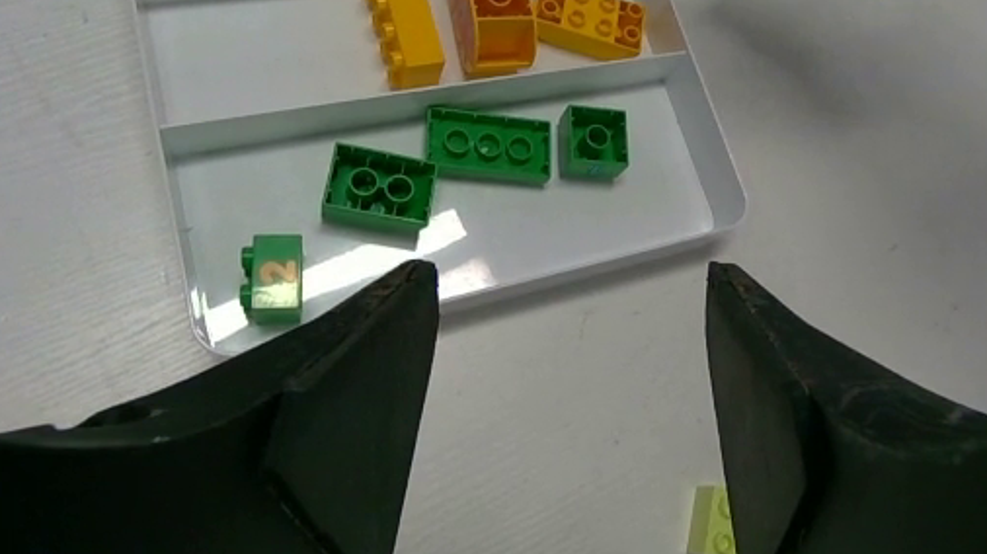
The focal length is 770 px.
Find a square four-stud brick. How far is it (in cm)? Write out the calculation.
Pixel: (593, 143)
Edge pixels: (592, 108), (592, 178)
Apparent size = 178 − 108 = 70 px
Physical size ≈ 3.7 cm
Distance = focal length × physical size ÷ apparent size = 770 × 3.7 ÷ 70 = 40.7 cm
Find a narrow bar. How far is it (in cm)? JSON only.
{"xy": [400, 14], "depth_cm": 37.2}
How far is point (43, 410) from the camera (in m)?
0.298
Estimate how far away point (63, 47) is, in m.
0.346
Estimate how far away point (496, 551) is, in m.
0.336
